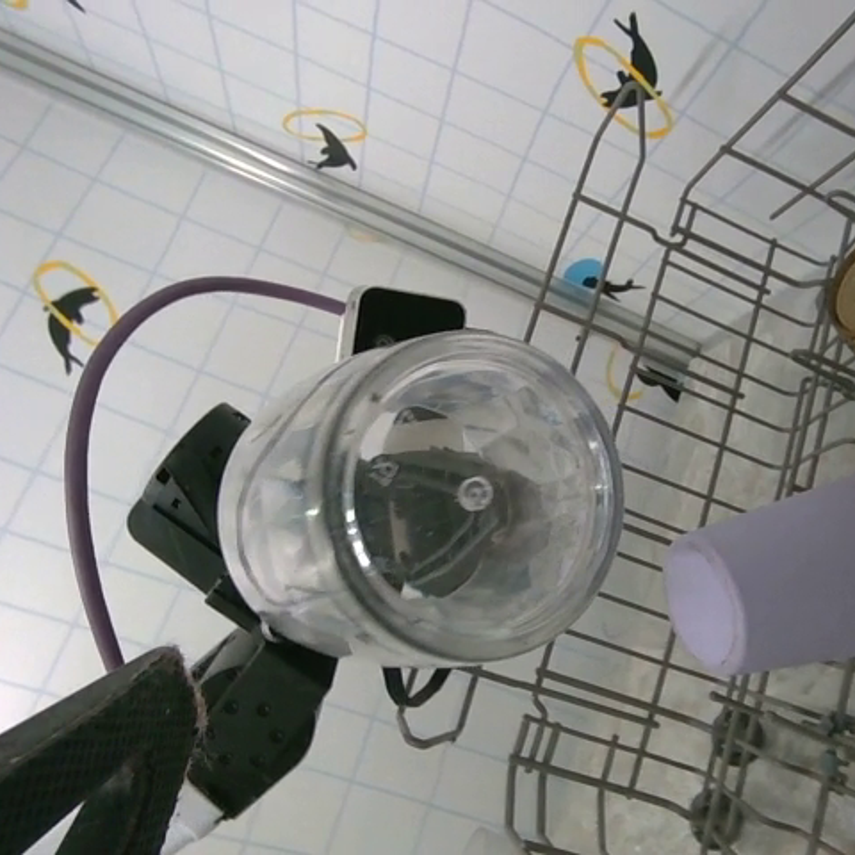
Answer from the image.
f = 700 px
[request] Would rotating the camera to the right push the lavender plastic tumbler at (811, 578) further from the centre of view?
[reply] No
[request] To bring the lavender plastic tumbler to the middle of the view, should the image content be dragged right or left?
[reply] Left
